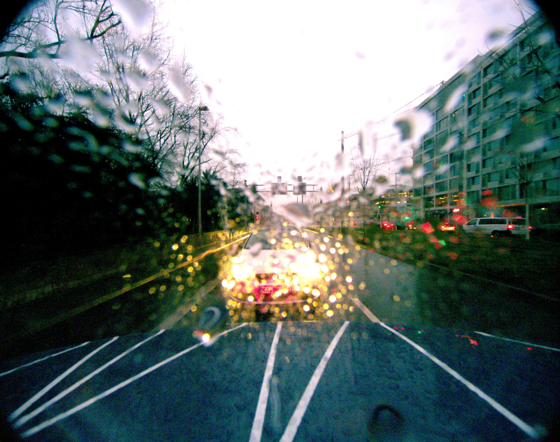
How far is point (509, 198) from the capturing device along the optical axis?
3267 centimetres

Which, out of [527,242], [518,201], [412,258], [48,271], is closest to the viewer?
[48,271]

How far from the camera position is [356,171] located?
13979 millimetres

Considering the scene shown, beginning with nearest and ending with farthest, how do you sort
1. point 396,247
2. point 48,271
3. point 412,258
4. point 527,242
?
1. point 48,271
2. point 412,258
3. point 396,247
4. point 527,242

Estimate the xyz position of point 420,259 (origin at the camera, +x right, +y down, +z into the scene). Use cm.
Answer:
(505, 133, 712)

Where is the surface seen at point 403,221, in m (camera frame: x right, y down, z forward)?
(40.57, -0.54, 65.20)

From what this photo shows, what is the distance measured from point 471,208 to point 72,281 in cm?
5777

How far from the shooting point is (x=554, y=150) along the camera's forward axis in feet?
89.4

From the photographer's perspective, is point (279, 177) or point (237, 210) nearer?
point (279, 177)

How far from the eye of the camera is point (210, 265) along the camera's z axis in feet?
25.9

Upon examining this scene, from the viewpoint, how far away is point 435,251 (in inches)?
362

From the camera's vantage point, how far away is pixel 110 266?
5275mm

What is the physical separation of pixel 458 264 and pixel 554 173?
128 feet

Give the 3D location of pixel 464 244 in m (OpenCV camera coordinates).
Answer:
(10.26, 1.22, 11.01)

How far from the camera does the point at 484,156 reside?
36.7m

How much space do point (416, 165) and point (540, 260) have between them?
62428mm

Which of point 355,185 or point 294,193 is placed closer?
point 355,185

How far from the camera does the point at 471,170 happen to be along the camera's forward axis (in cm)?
3980

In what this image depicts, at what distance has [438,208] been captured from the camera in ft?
163

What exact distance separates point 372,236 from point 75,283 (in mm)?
17582

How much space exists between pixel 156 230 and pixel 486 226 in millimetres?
26458

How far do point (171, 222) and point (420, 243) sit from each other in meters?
17.1

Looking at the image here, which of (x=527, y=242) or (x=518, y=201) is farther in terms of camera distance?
(x=518, y=201)
